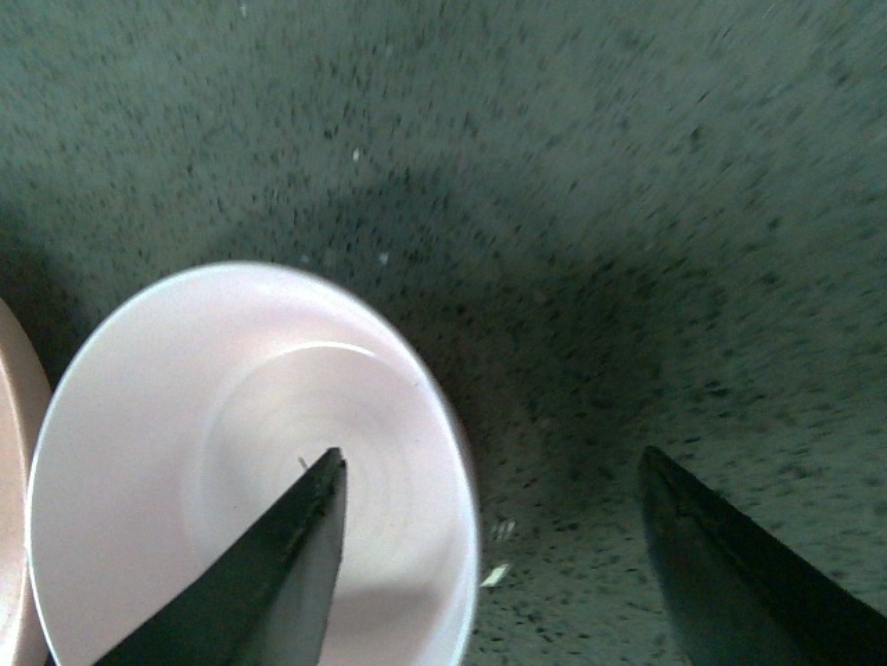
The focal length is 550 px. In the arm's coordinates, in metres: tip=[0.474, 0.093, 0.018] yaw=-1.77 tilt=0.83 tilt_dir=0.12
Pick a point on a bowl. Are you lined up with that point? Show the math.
Bowl: at (232, 371)
Where the gripper would land if it went straight down: (531, 469)
Error right in the picture ≈ -0.084 m
Error up in the picture ≈ 0.027 m
Picture right, in the arm's axes = (cos(yaw), sin(yaw)) = (cos(-1.77), sin(-1.77)) = (-0.198, -0.980)
Picture up, in the arm's axes = (-sin(yaw), cos(yaw)) = (0.980, -0.198)
Move = error right × picture right + error up × picture up = -0.084 × (-0.198, -0.980) + 0.027 × (0.980, -0.198) = (0.043, 0.077) m
Target = tip + move = (0.474, 0.093) + (0.043, 0.077) = (0.517, 0.170) m
Length of the move = √(0.043² + 0.077²) = 0.088 m
Lined up (within 0.02 m)? 0.088 ≥ 0.02, so no
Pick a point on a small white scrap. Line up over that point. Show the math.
Small white scrap: at (496, 575)
Where the gripper would land if it went straight down: (531, 469)
Error right in the picture ≈ -0.010 m
Error up in the picture ≈ -0.027 m
Picture right, in the arm's axes = (cos(yaw), sin(yaw)) = (cos(-1.77), sin(-1.77)) = (-0.198, -0.980)
Picture up, in the arm's axes = (-sin(yaw), cos(yaw)) = (0.980, -0.198)
Move = error right × picture right + error up × picture up = -0.010 × (-0.198, -0.980) + (-0.027) × (0.980, -0.198) = (-0.024, 0.015) m
Target = tip + move = (0.474, 0.093) + (-0.024, 0.015) = (0.450, 0.108) m
Length of the move = √((-0.024)² + 0.015²) = 0.028 m
Lined up before the move (within 0.02 m)? 0.028 ≥ 0.02, so no
